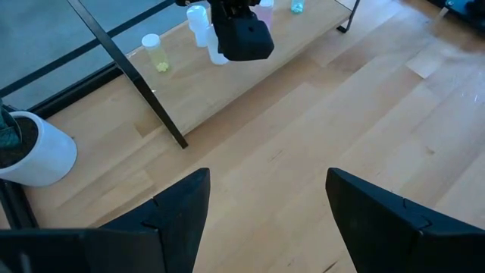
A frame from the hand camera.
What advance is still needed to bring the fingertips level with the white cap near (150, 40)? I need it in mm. Roughly 299 mm ahead of the tips.
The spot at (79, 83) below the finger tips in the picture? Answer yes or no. No.
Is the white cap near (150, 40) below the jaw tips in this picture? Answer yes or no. No.
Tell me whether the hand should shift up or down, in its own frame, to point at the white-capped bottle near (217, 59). Shift up.
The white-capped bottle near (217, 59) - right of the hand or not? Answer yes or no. No
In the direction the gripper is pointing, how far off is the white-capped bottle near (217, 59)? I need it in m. Something like 0.33 m.
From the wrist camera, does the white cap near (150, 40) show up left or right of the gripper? Easy: left.
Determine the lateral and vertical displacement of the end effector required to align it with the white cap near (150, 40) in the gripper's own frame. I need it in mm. The gripper should go 154 mm to the left and 69 mm up.
